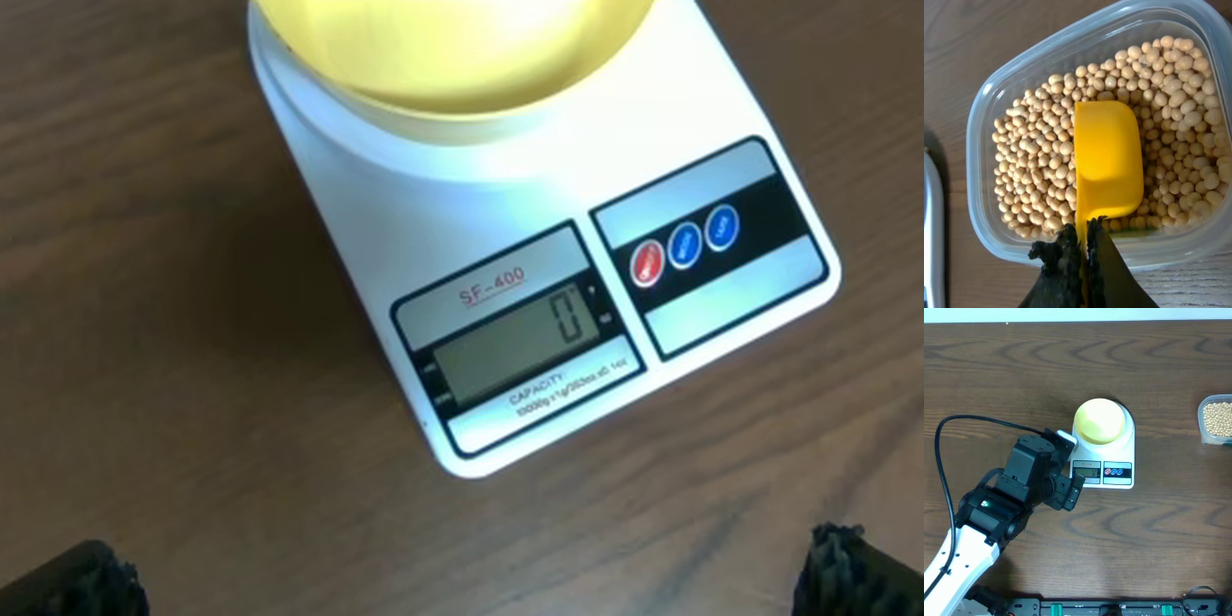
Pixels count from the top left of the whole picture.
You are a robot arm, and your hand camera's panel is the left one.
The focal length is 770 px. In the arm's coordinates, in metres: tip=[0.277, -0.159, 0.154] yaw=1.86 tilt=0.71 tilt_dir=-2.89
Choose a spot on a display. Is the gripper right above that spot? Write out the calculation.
Display: pixel (514, 340)
Spot straight below the gripper: (449, 544)
Error right in the image ~ 0.020 m
Error up in the image ~ 0.064 m
Image right, in the arm's axes = (cos(yaw), sin(yaw)) = (cos(1.86), sin(1.86)) = (-0.285, 0.958)
Image up, in the arm's axes = (-sin(yaw), cos(yaw)) = (-0.958, -0.285)
Move = error right * image right + error up * image up = 0.020 * (-0.285, 0.958) + 0.064 * (-0.958, -0.285) = (-0.067, 0.001) m
Goal = tip + move = (0.277, -0.159) + (-0.067, 0.001) = (0.210, -0.158) m
Length of the move = sqrt((-0.067)**2 + 0.001**2) = 0.067 m
Lined up (within 0.02 m)? 0.067 >= 0.02, so no
